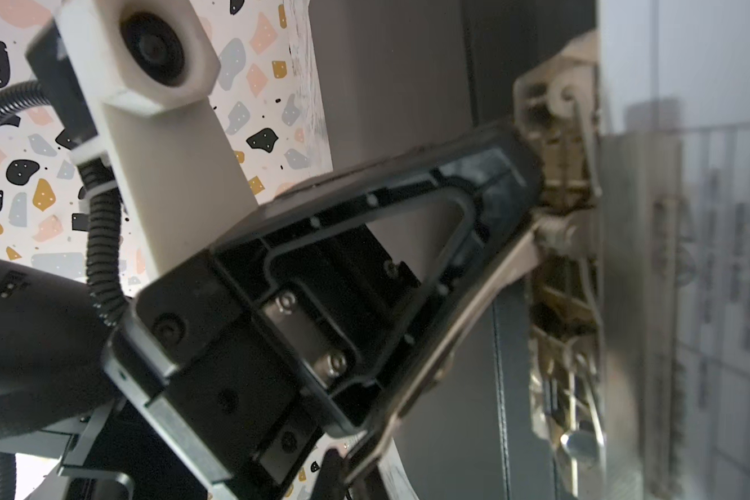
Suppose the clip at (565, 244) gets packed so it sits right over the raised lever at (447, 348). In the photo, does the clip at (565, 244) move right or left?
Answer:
left
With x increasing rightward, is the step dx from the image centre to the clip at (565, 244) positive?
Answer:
yes
